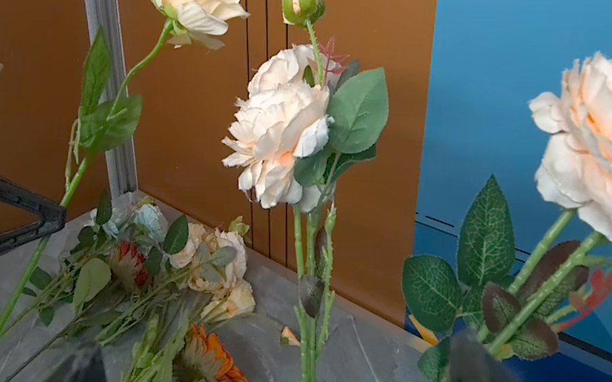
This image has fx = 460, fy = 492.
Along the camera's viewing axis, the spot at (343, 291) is 74.9cm out.
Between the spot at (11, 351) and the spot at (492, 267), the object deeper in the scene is the spot at (11, 351).
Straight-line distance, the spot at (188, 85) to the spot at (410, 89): 39.8cm.
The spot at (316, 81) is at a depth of 28.7cm.
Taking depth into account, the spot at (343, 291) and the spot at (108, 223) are 38.0cm apart.
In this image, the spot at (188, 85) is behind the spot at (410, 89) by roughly 21.7cm.
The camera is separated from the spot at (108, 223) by 73.1cm.
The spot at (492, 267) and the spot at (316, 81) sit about 13.7cm from each other.
